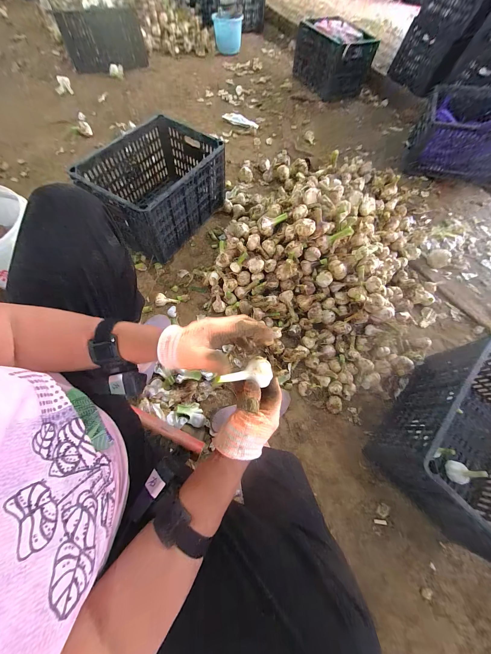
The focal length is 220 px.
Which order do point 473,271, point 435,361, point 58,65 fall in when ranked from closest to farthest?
point 435,361
point 473,271
point 58,65

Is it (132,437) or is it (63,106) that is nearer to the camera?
(132,437)

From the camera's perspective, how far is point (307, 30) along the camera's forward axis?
1449 mm

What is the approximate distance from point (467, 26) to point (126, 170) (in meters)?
1.890

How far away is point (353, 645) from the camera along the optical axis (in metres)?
0.199

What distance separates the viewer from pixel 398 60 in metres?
1.369

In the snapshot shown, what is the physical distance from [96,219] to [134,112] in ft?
5.319

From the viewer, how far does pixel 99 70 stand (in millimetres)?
1366

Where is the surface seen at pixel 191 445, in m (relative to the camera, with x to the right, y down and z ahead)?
(-0.118, 0.257, 0.469)

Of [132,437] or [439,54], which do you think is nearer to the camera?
[132,437]

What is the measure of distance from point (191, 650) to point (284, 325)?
25.99 inches

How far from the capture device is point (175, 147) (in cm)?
88.7

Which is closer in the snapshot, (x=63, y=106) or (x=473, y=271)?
(x=473, y=271)

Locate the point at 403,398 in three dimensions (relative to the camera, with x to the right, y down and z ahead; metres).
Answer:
(0.499, 0.225, 0.684)

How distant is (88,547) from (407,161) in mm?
1760

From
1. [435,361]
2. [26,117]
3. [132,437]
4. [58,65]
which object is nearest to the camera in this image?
[132,437]

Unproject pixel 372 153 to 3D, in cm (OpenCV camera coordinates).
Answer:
(72.6, -99.1, 123.7)

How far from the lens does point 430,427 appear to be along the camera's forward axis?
20.36 inches

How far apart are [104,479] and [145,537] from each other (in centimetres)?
8.9

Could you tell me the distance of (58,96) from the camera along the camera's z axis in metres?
1.262

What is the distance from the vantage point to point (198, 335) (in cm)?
27.5

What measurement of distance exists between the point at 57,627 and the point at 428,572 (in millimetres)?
821

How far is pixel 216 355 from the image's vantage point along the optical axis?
25.3cm
